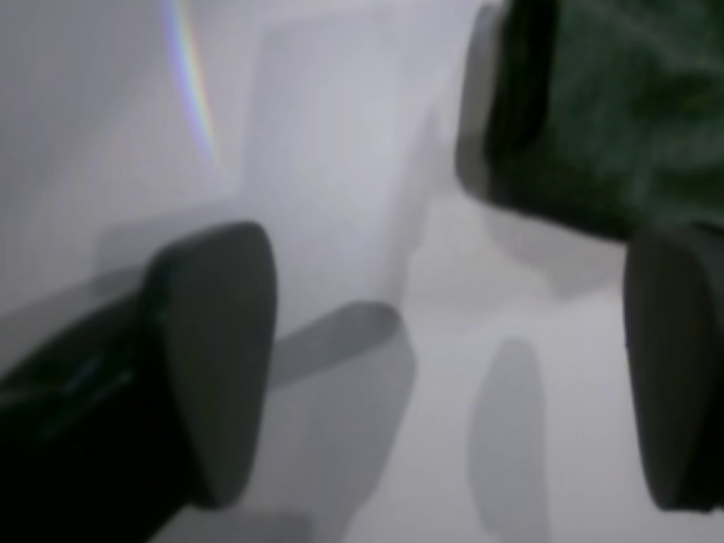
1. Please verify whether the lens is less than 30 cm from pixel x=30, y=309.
Yes
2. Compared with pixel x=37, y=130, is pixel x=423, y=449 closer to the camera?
No
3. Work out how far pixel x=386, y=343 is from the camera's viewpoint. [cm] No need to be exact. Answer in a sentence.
The range from the camera to pixel x=386, y=343 is 16 cm.
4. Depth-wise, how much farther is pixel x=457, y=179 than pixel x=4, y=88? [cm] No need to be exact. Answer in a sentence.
Along the optical axis, pixel x=457, y=179 is offset behind pixel x=4, y=88 by 3 cm.
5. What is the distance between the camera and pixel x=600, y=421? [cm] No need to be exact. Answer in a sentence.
The camera is separated from pixel x=600, y=421 by 18 cm.
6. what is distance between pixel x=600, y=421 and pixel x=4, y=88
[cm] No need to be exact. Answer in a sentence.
The segment joining pixel x=600, y=421 and pixel x=4, y=88 has a length of 16 cm.
